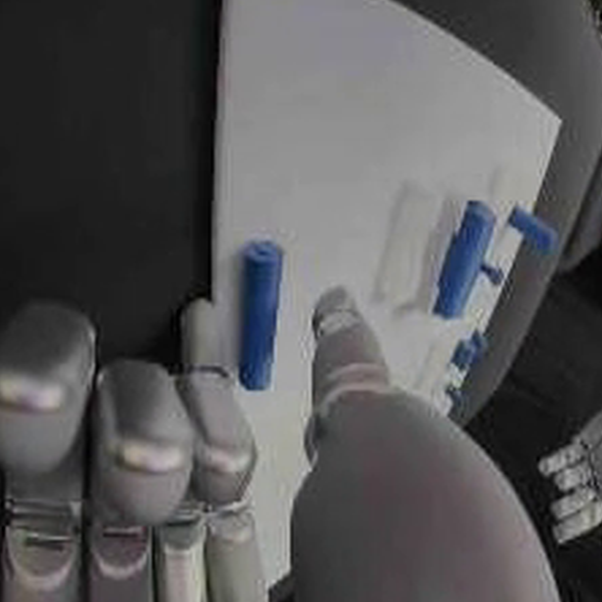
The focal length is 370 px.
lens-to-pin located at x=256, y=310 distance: 0.142 m
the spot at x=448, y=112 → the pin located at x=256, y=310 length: 0.152 m
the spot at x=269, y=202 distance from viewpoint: 0.144 m
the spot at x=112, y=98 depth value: 0.096 m
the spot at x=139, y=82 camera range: 0.099 m
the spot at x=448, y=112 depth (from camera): 0.203 m
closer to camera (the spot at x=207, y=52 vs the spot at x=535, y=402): The spot at x=207, y=52
